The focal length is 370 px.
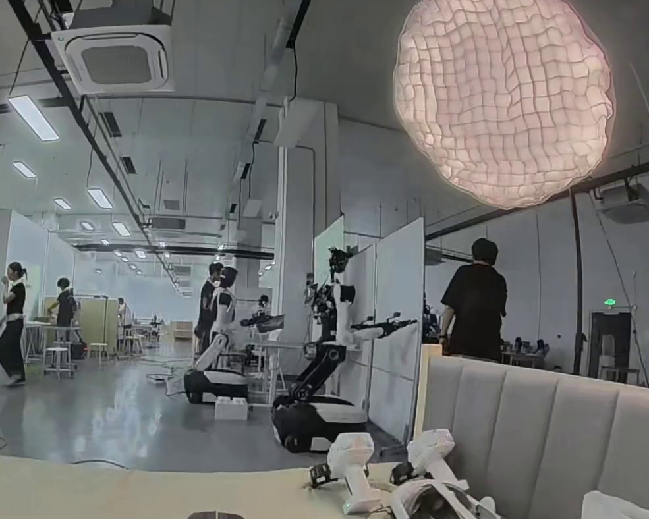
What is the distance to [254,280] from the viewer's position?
694.6 centimetres

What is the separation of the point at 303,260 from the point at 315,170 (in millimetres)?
1630

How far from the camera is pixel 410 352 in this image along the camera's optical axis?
2.839 m

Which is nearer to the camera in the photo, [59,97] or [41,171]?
[59,97]

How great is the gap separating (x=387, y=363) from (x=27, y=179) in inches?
280.52

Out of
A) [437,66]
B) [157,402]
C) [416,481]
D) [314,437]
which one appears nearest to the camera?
[416,481]

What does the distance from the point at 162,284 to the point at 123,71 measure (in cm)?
431.6

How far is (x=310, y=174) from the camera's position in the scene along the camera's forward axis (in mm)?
6563

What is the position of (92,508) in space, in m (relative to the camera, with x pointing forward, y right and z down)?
(0.537, -0.461, 0.504)

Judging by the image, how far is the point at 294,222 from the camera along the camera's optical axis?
6.348m

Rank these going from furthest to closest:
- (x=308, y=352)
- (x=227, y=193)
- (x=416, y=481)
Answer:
(x=227, y=193), (x=308, y=352), (x=416, y=481)

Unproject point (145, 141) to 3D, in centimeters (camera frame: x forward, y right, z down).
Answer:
(661.4, -327.6, -247.2)

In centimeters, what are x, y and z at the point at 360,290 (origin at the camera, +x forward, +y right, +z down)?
(390.4, 37.7, 30.5)

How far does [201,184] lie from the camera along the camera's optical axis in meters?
7.675

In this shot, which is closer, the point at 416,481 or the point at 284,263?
the point at 416,481

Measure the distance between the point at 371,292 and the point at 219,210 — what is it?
5031mm

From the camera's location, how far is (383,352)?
10.996 ft

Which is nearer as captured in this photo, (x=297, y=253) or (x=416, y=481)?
(x=416, y=481)

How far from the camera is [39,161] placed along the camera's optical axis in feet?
18.281

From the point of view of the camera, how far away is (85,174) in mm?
6109

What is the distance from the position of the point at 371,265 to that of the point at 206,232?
455.0cm

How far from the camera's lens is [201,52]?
4965 mm

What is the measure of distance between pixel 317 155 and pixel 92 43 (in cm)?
448.0
